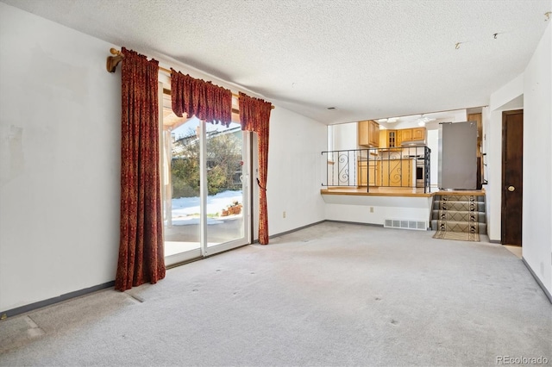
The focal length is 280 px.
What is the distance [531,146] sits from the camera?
10.1ft

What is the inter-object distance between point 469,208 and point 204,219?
5.50 meters

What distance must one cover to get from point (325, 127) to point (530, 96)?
13.5ft

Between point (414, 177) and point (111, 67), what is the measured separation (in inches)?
369

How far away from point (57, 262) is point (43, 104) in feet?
4.46

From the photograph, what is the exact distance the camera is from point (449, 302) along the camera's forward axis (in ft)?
7.88

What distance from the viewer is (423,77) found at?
3664 mm

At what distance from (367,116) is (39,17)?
5413mm

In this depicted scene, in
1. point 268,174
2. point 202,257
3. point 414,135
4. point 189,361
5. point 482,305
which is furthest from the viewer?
point 414,135

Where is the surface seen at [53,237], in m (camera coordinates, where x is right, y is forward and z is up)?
(-1.93, 2.40, -0.47)

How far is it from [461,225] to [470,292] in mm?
3491

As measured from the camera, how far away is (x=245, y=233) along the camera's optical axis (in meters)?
4.56

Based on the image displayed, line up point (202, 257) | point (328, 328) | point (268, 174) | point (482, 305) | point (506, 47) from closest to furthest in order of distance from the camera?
1. point (328, 328)
2. point (482, 305)
3. point (506, 47)
4. point (202, 257)
5. point (268, 174)

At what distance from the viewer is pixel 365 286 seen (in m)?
2.77

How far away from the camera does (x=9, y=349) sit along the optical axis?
1772mm

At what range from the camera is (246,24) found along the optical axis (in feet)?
7.93

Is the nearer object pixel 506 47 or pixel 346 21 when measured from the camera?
pixel 346 21

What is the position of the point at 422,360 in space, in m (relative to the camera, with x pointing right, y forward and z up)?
(0.86, 1.63, -1.04)

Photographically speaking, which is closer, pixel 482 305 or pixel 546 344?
pixel 546 344

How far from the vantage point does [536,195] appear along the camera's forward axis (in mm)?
2881

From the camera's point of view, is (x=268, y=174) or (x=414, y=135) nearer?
(x=268, y=174)

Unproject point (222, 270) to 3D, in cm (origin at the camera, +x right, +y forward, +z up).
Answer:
(-64, 327, -103)

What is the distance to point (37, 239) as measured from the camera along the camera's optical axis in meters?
2.31
